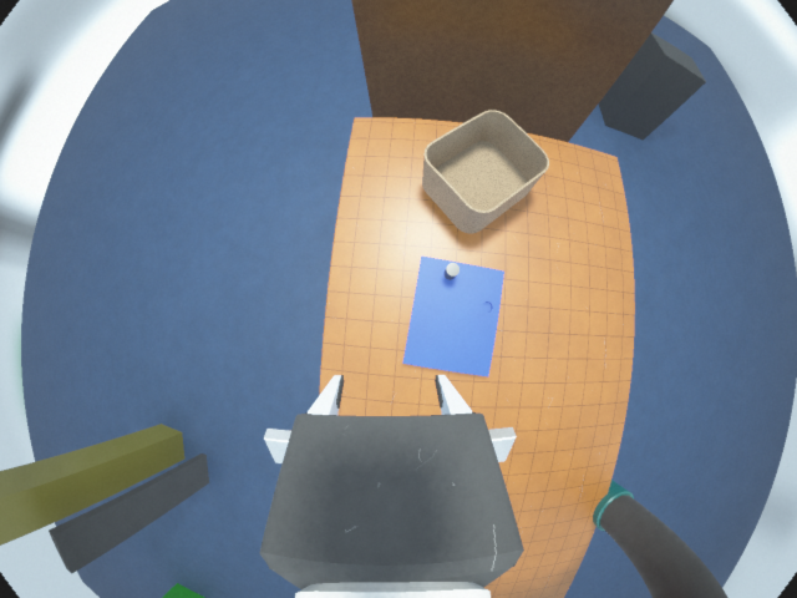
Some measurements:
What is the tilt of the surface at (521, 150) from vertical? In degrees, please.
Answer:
0 deg
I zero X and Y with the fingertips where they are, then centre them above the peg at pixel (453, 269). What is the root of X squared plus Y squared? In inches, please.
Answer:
4.9 inches
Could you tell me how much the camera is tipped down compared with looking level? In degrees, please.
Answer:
84 deg
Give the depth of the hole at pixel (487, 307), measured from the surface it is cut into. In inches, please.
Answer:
0.2 inches
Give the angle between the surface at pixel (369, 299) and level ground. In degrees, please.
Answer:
0 deg
